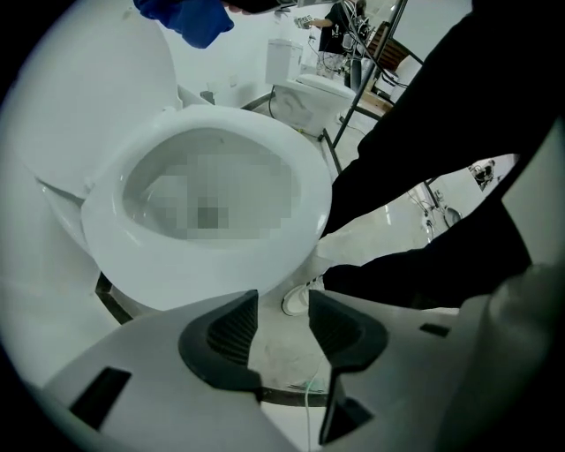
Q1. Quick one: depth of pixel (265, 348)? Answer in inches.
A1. Its depth is about 17.5 in.

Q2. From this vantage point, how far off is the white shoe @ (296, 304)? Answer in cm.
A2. About 51.1 cm.

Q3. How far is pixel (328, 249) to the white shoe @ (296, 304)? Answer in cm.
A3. Straight line: 30.6 cm.

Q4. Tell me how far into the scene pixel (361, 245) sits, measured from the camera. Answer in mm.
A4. I'd say 681 mm.

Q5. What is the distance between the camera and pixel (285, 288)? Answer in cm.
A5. Depth: 54.3 cm.

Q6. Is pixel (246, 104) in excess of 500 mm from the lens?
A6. yes

